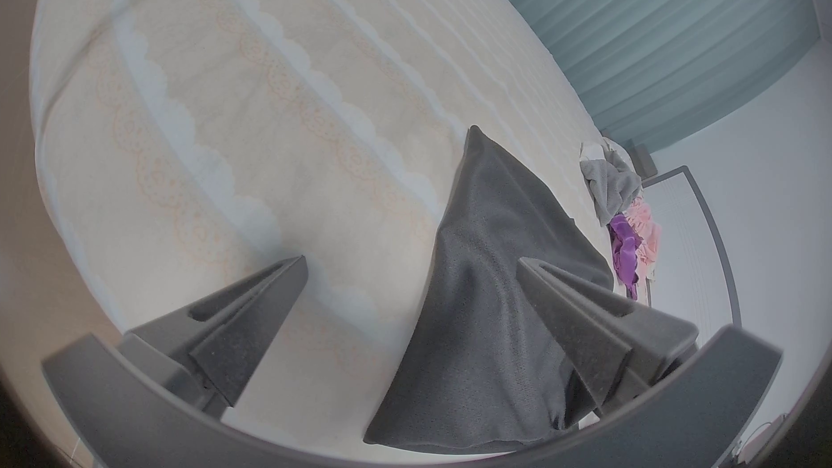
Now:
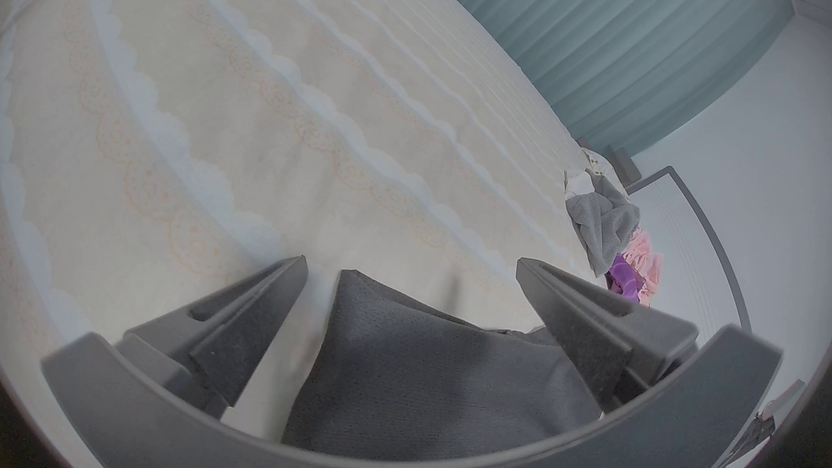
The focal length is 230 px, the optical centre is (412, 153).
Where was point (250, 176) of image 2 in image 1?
[431, 80]
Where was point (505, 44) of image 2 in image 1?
[538, 33]
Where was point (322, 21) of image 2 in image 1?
[431, 8]
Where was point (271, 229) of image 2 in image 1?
[443, 103]
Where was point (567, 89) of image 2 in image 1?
[594, 81]
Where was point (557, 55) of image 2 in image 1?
[587, 47]
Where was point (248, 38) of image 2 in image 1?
[404, 13]
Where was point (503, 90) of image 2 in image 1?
[536, 71]
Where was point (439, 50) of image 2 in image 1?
[492, 34]
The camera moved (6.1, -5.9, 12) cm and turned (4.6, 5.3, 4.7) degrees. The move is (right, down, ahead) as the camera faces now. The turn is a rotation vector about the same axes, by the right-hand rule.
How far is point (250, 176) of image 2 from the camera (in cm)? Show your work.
In image 1: (431, 80)
Lens distortion: too large to triangulate
Depth by eye: about 8.5 cm
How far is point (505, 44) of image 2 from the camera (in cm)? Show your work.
In image 1: (538, 33)
Lens distortion: too large to triangulate
Depth by eye: about 127.8 cm
